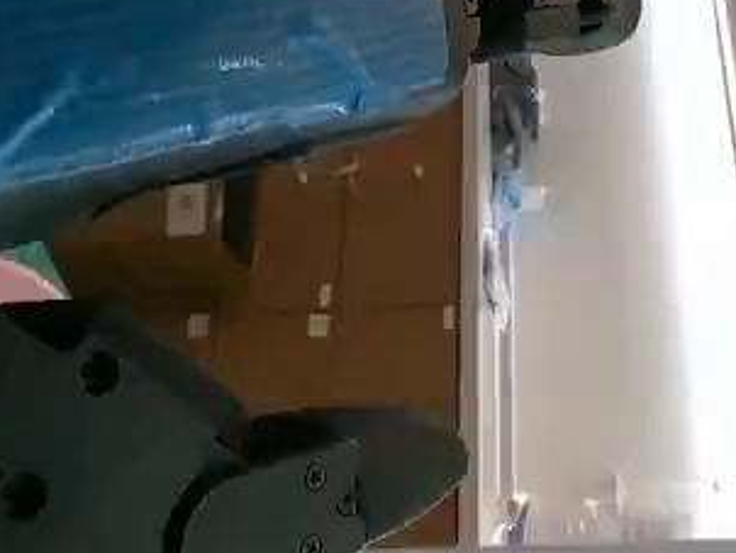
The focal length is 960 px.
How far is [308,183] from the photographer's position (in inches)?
84.94

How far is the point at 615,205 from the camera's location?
2.20m

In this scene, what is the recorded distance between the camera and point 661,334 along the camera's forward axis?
2.02 metres

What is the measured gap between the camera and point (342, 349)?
76.89 inches

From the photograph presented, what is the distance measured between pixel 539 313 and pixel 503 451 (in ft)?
1.14

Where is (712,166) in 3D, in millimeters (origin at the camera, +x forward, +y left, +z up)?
(2182, -809, 258)

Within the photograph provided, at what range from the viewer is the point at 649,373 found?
78.36 inches

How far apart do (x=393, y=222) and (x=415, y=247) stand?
7.9 cm

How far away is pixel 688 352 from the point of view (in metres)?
1.99

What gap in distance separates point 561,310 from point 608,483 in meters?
0.41

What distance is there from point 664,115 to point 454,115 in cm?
53.2

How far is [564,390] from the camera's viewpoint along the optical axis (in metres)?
2.02

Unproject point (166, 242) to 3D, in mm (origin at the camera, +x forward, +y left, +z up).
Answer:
(1898, 381, 63)

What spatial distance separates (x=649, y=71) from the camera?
2.35 metres

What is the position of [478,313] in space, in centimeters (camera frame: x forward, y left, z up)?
(193.9, -22.8, -7.5)

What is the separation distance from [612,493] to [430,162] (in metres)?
0.82

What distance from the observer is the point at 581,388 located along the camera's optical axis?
2013 millimetres

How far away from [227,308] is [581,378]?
0.76m
